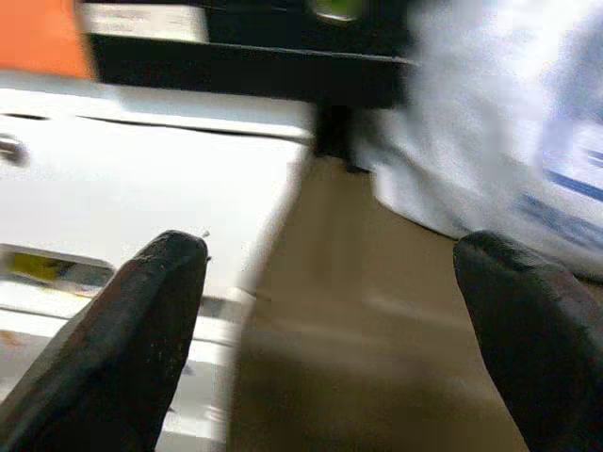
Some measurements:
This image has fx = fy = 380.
Which is the more distant of the point at (257, 104) and the point at (499, 191)? Answer: point at (257, 104)
Which is the more distant of the point at (446, 121) and the point at (494, 301)? Answer: point at (446, 121)
Which is the more distant of the point at (439, 145) and the point at (7, 328)? Answer: point at (7, 328)
what is distance of the point at (288, 140) to the camera
Give it in mm. Number only. Answer: 271
How far off is the point at (494, 301) from the point at (288, 140)? Give it in mm. Number only. Answer: 210
Tell me the distance between the point at (446, 121) and the point at (257, 104). Give it in mm. Number only. Answer: 130
